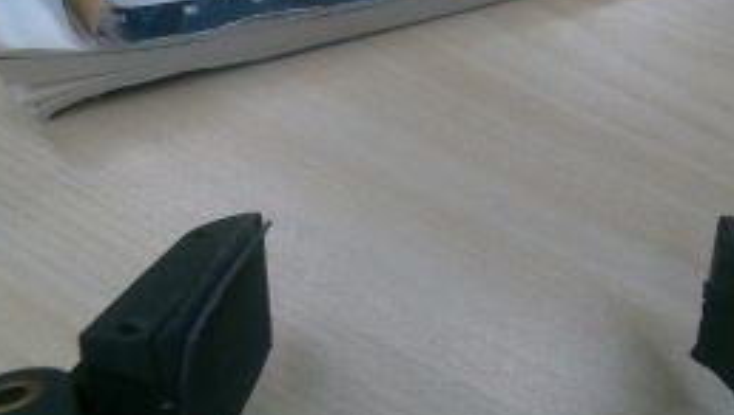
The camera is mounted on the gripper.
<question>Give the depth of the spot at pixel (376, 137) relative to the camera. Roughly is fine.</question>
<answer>13 centimetres</answer>
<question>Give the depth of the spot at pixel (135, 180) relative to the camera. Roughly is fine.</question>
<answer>13 centimetres</answer>
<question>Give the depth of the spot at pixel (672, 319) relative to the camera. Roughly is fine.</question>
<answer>11 centimetres</answer>
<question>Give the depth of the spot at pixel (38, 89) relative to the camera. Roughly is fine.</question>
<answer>14 centimetres</answer>
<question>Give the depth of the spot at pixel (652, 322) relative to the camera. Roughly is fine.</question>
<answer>11 centimetres</answer>
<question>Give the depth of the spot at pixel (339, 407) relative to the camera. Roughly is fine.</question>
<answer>11 centimetres</answer>
